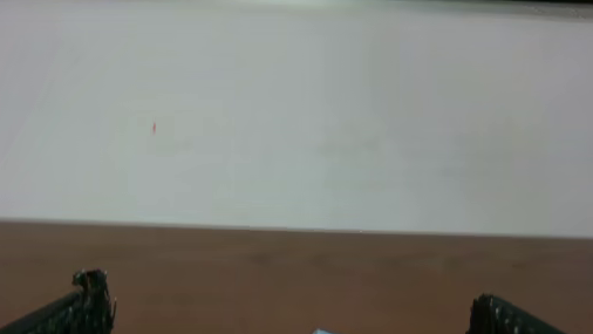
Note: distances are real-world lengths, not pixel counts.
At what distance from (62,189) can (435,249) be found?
0.60 m

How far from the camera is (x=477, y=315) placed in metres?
0.09

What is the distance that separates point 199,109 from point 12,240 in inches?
13.21

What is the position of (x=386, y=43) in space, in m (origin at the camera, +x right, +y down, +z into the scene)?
(0.132, -0.181, 0.567)

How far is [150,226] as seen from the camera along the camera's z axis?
2.023 ft

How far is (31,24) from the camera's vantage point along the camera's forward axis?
531 millimetres

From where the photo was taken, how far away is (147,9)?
21.21 inches

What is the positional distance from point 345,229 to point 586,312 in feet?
1.10

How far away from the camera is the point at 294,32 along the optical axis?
1.821 feet

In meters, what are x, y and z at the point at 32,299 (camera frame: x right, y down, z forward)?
(-0.302, 0.151, 0.421)

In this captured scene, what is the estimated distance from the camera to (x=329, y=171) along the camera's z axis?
2.008 feet

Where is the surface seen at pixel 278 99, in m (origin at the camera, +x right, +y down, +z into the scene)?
(-0.028, -0.102, 0.578)

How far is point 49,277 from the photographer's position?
463 millimetres

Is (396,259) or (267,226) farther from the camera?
(267,226)

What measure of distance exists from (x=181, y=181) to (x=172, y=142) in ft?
0.21

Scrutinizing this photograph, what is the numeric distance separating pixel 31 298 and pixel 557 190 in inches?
31.05

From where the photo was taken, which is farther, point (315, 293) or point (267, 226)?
point (267, 226)

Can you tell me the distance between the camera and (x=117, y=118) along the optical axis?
573mm

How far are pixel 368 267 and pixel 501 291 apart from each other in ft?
0.56

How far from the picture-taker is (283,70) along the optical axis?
0.57 metres

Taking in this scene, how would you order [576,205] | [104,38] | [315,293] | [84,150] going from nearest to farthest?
[315,293]
[104,38]
[84,150]
[576,205]

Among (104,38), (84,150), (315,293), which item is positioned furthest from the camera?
(84,150)
